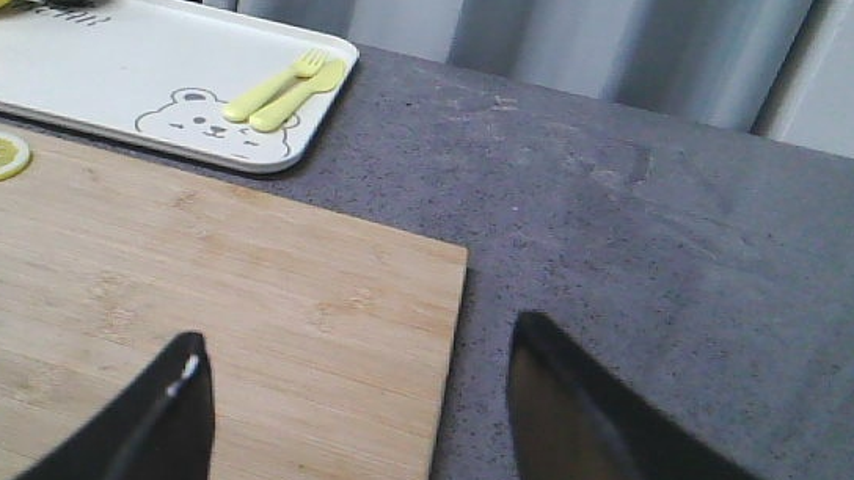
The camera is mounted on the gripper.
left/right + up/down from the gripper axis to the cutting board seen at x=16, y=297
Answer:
Left 16.6 cm, then down 11.8 cm.
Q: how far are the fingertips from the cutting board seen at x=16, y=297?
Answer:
30.7 cm.
